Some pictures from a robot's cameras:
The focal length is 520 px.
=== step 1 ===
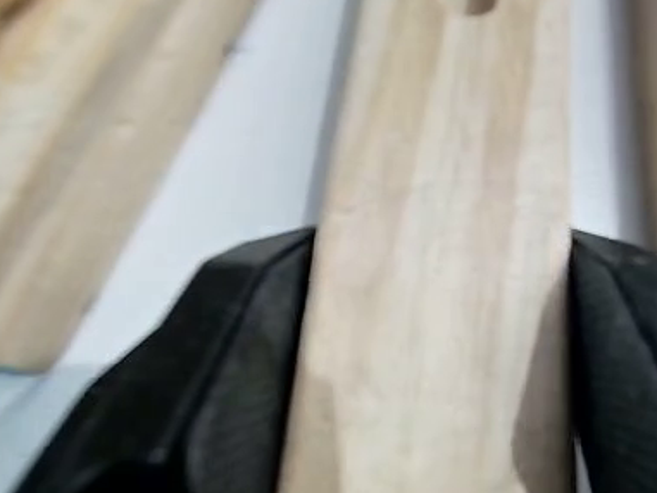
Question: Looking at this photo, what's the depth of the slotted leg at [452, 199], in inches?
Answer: about 3.4 in

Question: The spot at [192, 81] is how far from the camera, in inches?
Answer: about 4.5 in

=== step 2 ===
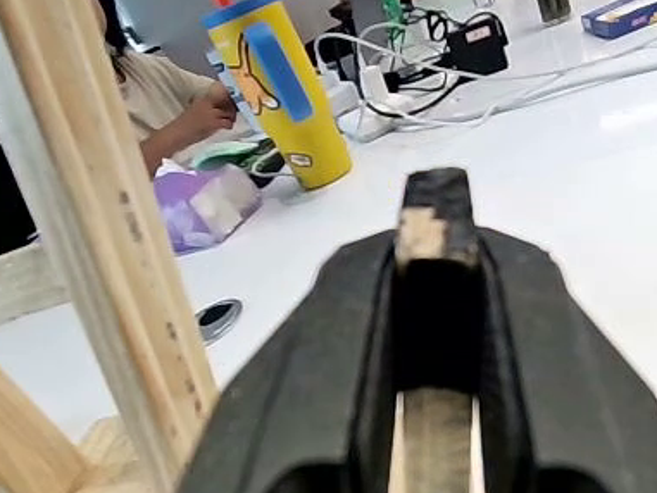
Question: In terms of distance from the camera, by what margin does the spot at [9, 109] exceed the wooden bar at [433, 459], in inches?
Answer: about 2.9 in

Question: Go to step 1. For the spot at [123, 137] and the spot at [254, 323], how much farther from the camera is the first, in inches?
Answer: about 1.3 in

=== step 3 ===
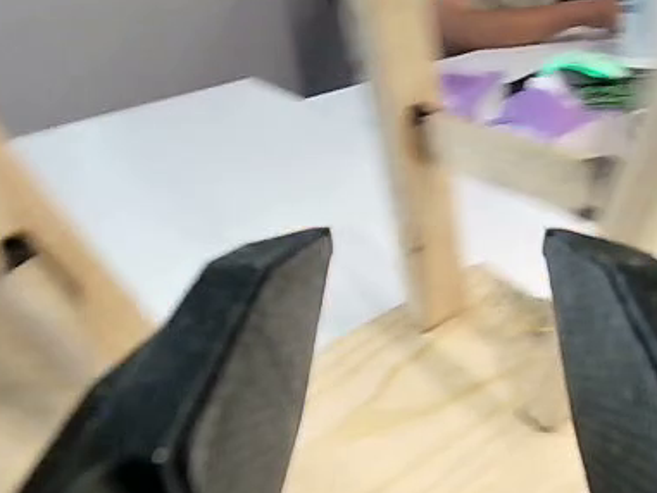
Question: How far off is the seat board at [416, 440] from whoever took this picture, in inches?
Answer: about 10.2 in

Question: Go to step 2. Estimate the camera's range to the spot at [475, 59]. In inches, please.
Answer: about 28.1 in

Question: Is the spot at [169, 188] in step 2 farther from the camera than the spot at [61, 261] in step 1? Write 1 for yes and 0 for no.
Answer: 1

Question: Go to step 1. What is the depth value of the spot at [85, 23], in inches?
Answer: about 3.9 in

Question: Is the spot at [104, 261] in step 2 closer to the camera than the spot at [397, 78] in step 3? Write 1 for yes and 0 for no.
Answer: 1

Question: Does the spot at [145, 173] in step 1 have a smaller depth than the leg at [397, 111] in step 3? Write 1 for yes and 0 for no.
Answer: 1

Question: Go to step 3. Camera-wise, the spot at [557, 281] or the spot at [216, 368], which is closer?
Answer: the spot at [216, 368]

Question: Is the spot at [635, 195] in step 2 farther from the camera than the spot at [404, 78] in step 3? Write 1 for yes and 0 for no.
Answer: 1

